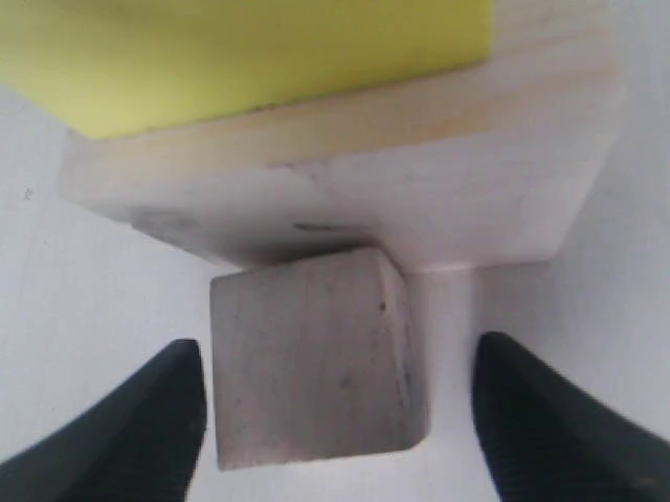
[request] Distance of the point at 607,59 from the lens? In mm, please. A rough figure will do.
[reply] 64 mm
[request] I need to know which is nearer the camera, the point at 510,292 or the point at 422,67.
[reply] The point at 422,67
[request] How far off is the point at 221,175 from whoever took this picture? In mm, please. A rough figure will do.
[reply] 75 mm
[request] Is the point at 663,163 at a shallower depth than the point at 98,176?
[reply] No
